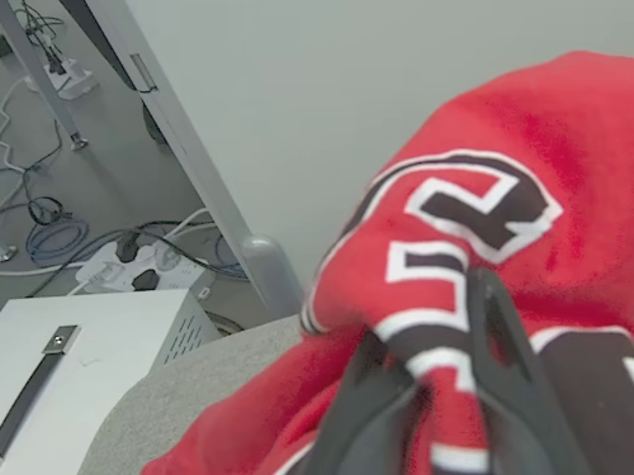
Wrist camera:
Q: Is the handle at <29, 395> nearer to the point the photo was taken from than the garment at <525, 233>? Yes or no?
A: No.
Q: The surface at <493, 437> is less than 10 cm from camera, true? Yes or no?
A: Yes.
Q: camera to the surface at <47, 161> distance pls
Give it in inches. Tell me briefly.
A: Looking through the camera, the surface at <47, 161> is about 60 in away.
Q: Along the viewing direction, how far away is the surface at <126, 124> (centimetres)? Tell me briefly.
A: The distance from the camera to the surface at <126, 124> is 156 cm.
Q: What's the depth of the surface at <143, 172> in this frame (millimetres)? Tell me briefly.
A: The depth of the surface at <143, 172> is 1367 mm.
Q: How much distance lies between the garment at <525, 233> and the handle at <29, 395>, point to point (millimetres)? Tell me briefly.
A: The distance separating the garment at <525, 233> and the handle at <29, 395> is roughly 713 mm.
